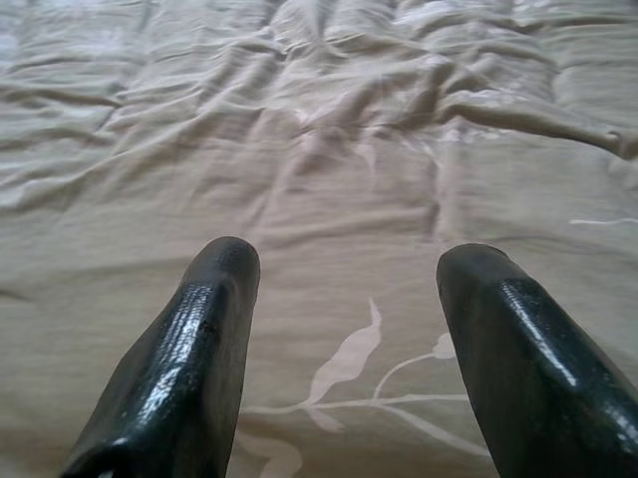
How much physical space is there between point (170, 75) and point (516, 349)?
41.4 cm

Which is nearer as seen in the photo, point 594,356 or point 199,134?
point 594,356

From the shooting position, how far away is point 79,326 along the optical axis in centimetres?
24.8

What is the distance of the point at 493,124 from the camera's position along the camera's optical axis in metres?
0.346

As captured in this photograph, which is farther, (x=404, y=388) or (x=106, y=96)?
(x=106, y=96)

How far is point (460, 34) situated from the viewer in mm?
430

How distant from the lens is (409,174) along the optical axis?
0.315m

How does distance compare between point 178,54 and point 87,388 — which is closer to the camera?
point 87,388

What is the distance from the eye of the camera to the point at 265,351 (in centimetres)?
23.7

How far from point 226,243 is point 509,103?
34.7 cm

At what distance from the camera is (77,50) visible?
42.3 centimetres

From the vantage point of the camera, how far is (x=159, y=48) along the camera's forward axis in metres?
0.424

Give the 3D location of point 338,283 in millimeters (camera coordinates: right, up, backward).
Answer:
(11, -32, -262)

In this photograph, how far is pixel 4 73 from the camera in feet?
1.309

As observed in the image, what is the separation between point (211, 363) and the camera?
2.40 inches

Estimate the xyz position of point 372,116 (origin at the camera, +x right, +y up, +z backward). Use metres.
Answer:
(0.045, 0.103, -0.348)

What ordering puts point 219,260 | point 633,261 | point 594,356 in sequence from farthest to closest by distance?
point 633,261, point 219,260, point 594,356

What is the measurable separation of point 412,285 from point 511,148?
15.9 centimetres

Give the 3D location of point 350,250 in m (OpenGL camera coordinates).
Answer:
(0.020, -0.011, -0.276)

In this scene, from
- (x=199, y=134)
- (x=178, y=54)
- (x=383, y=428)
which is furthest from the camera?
(x=178, y=54)

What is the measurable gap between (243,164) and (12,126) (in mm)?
216

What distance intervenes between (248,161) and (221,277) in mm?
260

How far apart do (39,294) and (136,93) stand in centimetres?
21.0
